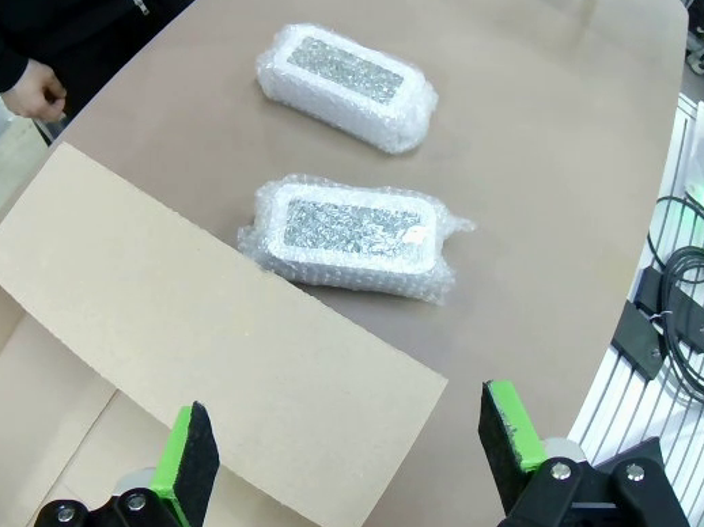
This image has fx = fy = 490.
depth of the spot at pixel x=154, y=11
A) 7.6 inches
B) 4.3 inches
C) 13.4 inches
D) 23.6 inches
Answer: D
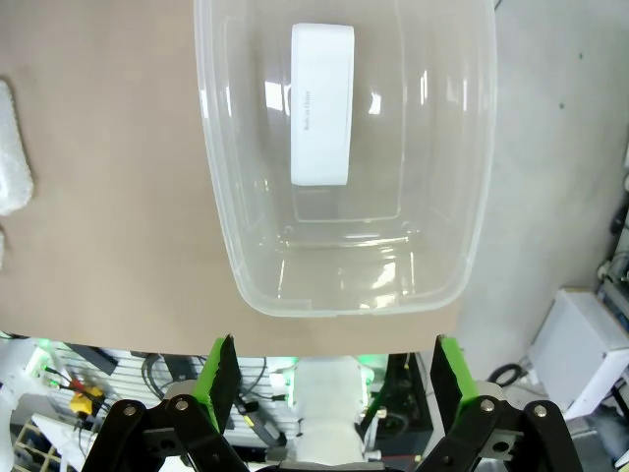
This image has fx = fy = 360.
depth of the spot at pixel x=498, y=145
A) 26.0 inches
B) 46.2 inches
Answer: B
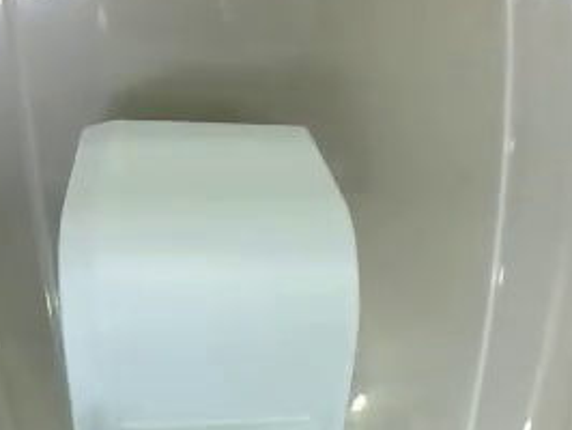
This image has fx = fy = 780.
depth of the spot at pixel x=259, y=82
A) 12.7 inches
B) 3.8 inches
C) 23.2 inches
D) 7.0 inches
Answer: D
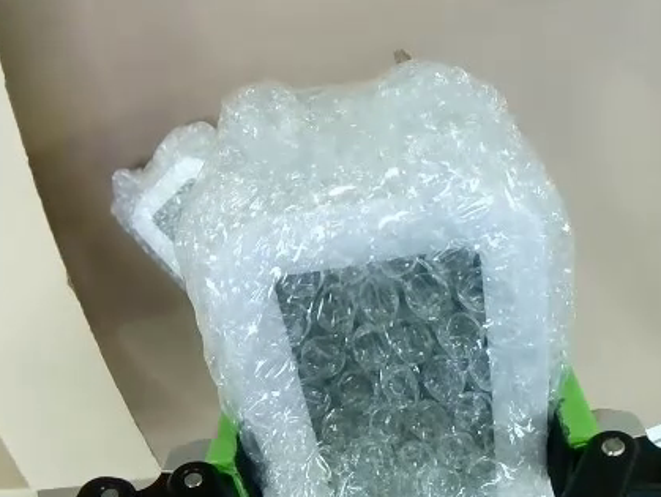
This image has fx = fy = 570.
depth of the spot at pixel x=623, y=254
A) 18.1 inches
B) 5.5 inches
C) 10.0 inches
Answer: A
